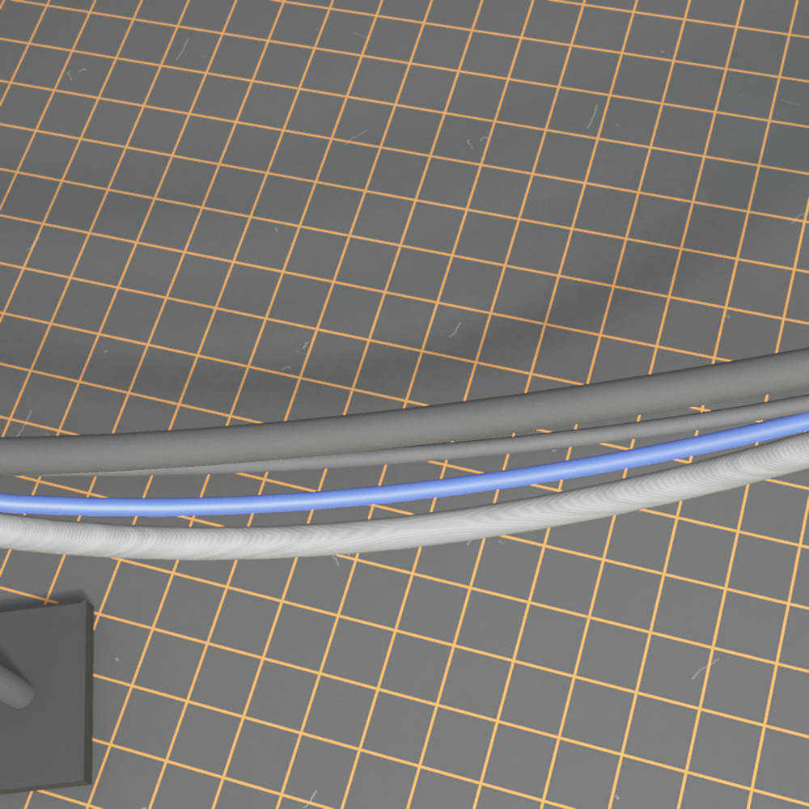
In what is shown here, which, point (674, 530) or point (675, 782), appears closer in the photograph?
point (675, 782)

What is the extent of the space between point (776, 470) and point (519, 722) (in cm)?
21.4

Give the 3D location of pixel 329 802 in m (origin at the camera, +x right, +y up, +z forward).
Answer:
(-0.032, -0.167, 0.600)

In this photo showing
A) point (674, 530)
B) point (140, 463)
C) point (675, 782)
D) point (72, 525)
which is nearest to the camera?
point (140, 463)

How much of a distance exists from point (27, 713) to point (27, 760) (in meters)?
0.021

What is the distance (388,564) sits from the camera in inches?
25.16

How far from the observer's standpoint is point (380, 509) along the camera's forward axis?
650mm

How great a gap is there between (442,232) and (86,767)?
0.991 ft

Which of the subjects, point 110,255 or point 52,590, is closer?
point 52,590

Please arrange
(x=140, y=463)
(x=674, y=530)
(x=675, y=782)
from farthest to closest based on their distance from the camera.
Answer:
(x=674, y=530)
(x=675, y=782)
(x=140, y=463)

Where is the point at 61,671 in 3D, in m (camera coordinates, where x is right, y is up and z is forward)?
(-0.150, -0.117, 0.623)

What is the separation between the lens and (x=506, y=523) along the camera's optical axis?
1.516 ft

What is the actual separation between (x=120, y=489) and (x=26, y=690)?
0.106m

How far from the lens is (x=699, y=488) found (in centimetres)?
44.4

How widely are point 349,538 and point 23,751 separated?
23.0cm

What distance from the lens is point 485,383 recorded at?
0.669m

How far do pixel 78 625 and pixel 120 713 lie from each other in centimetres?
4.3

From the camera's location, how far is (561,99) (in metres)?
0.728

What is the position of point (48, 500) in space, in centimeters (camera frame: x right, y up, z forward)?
(-10.6, -2.8, 42.2)

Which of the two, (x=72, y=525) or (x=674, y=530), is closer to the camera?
(x=72, y=525)

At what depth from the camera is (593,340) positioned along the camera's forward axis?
26.39 inches

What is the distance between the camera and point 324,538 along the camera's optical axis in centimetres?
46.6

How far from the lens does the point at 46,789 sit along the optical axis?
2.017 ft
